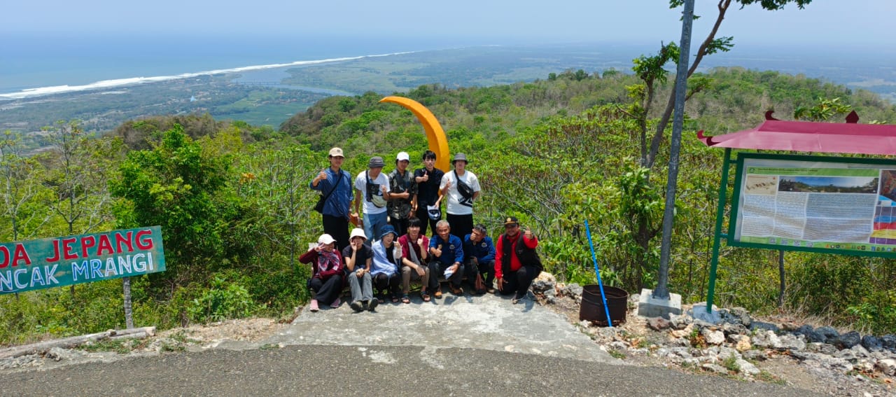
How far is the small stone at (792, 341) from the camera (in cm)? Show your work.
Endpoints: (780, 340), (805, 342)
Real size ≈ 26.5 cm
Apparent size = sqrt((805 - 780)^2 + (342 - 340)^2) = 25 px
Focal length ≈ 550 px
Depth = focal length * real size / apparent size = 550 * 26.5 / 25 = 583.0 cm
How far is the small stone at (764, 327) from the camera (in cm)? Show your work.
Endpoints: (749, 325), (780, 328)
Real size ≈ 34.0 cm
Apparent size = sqrt((780 - 749)^2 + (328 - 325)^2) = 31 px
Depth = focal length * real size / apparent size = 550 * 34.0 / 31 = 603.2 cm
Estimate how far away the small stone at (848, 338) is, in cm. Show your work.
Endpoints: (836, 343), (860, 335)
Real size ≈ 26.6 cm
Apparent size = sqrt((860 - 836)^2 + (343 - 335)^2) = 25 px
Depth = focal length * real size / apparent size = 550 * 26.6 / 25 = 585.2 cm
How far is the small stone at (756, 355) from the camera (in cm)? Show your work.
Endpoints: (741, 353), (768, 357)
Real size ≈ 27.6 cm
Apparent size = sqrt((768 - 741)^2 + (357 - 353)^2) = 27 px
Depth = focal length * real size / apparent size = 550 * 27.6 / 27 = 562.2 cm
